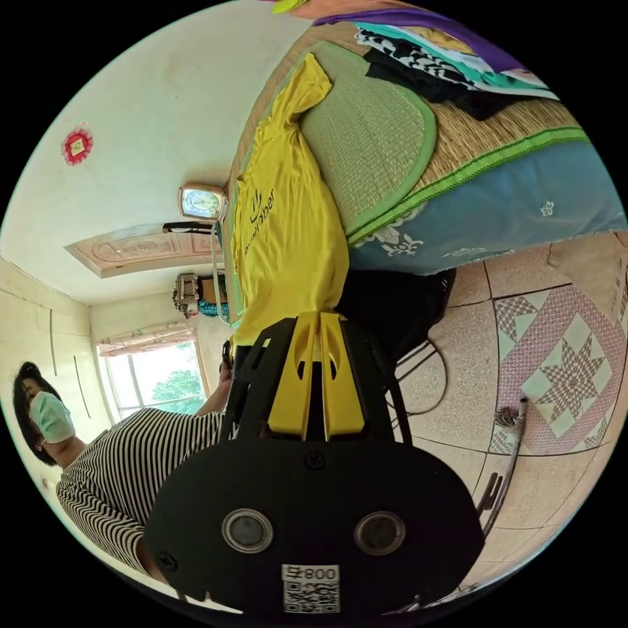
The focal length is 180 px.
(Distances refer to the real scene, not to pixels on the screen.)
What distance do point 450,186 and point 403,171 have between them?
0.051 m

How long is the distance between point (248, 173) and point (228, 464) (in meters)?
0.805

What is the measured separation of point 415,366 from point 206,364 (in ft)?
10.094

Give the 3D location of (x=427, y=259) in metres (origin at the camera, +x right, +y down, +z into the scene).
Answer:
(0.170, -0.091, 0.245)

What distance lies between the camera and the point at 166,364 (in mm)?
2442

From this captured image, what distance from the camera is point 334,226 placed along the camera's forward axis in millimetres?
212

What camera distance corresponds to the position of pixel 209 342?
8.942 ft

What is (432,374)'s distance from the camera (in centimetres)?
62.1

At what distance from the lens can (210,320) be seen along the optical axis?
2.736 metres

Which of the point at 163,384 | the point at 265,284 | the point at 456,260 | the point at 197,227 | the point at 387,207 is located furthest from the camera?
the point at 163,384

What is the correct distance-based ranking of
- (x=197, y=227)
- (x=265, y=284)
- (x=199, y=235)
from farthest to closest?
(x=199, y=235) > (x=197, y=227) > (x=265, y=284)

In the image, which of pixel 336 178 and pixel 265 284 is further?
pixel 265 284

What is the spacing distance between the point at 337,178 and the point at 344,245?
0.101 metres

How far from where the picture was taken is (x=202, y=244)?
65.95 inches

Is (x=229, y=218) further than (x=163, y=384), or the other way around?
(x=163, y=384)

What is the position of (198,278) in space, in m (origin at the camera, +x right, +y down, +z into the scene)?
(-1.666, -0.564, 2.228)

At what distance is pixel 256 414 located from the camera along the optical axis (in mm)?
60

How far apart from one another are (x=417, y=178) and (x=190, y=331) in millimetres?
3202

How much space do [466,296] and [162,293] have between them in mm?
3542

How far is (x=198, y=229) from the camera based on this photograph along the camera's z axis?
4.031ft

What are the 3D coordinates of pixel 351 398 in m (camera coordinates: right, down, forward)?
(0.014, 0.032, 0.069)

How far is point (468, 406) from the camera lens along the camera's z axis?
494 mm

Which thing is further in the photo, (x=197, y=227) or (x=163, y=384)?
(x=163, y=384)
